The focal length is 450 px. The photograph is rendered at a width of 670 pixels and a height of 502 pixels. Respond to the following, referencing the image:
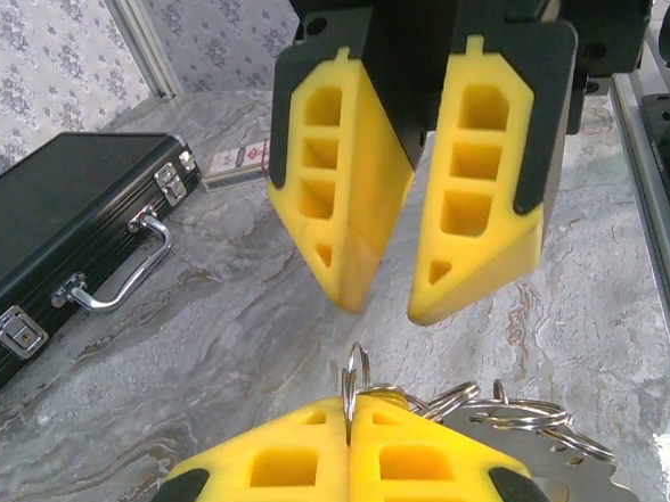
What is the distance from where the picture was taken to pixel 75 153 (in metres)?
0.497

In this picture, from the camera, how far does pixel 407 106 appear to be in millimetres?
144

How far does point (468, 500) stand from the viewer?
5.7 centimetres

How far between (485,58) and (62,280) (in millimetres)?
388

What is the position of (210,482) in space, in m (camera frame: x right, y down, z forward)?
(-0.017, 0.032, 0.061)

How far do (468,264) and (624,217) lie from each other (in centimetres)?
30.4

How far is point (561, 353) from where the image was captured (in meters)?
0.267

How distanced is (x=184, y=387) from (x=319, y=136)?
255 mm

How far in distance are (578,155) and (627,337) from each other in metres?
0.199

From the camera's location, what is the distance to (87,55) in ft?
2.337

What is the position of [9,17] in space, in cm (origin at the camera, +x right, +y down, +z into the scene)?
(-43.8, -31.4, 60.3)

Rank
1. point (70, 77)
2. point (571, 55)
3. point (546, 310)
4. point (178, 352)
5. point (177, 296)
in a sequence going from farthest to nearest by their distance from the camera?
1. point (70, 77)
2. point (177, 296)
3. point (178, 352)
4. point (546, 310)
5. point (571, 55)

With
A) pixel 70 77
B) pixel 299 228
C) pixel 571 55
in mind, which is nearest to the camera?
pixel 571 55

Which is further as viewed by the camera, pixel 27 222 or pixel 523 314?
pixel 27 222

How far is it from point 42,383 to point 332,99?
1.155ft

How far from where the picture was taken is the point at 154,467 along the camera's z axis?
0.897 feet

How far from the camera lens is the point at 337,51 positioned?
4.47 inches

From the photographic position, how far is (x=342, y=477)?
0.061 meters

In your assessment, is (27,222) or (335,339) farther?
(27,222)

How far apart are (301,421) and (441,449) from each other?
0.081 ft

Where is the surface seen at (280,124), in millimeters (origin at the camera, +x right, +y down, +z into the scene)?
(-14, -34, 119)

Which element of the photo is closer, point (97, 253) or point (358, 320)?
point (358, 320)

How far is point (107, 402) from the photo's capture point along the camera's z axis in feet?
1.043
